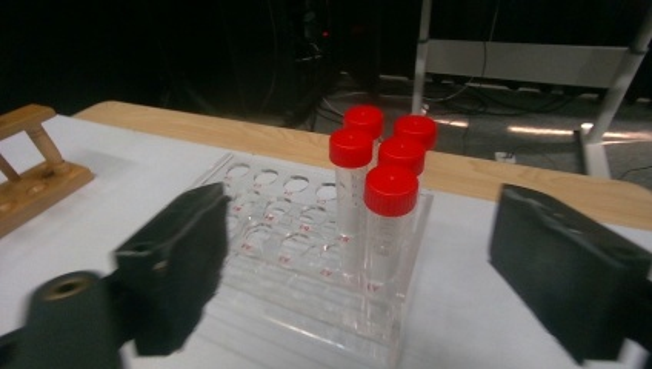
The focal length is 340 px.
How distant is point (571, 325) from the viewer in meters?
0.068

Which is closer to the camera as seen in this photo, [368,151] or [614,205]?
[368,151]

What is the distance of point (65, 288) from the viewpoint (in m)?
0.060

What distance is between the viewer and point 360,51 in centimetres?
169.3

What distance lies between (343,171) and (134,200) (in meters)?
0.271

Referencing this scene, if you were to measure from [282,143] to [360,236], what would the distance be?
28.3 cm

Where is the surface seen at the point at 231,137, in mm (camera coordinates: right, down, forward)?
(-132, -65, 468)

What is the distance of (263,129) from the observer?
1.574ft

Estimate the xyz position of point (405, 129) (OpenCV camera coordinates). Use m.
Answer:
(0.038, -0.026, 0.161)

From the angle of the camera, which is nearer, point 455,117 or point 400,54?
point 455,117

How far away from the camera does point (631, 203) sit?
0.311 metres

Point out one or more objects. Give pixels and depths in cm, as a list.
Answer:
- tubes [391, 191]: 12.6 cm

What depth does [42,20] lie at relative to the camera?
1.084 metres

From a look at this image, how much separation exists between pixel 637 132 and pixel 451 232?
1.732m

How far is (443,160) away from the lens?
38.7 cm

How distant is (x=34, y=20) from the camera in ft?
3.499

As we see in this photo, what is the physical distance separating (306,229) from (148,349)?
130 millimetres

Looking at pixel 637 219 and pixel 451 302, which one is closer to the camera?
pixel 451 302
